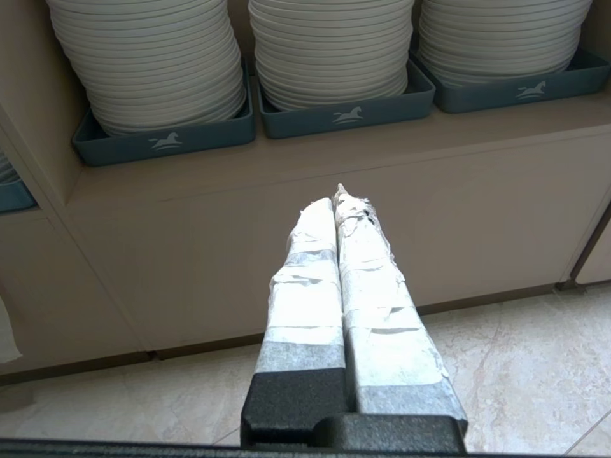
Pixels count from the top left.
From the lens, the spot at [165, 221] is about 0.564 m away.
The spot at [267, 112] sits 0.572 m from the camera.
The camera's distance to the spot at [572, 135] comes out to 0.565 m.
Relative to the camera, the spot at [515, 35] sits at a depth of 0.553 m.
